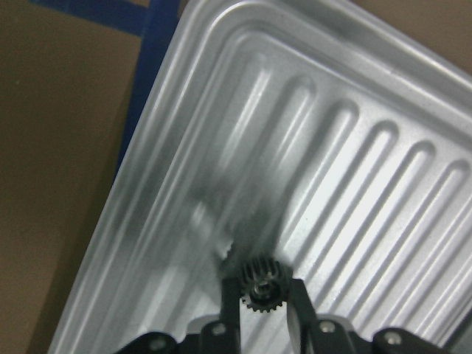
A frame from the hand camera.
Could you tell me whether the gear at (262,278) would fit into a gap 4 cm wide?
Yes.

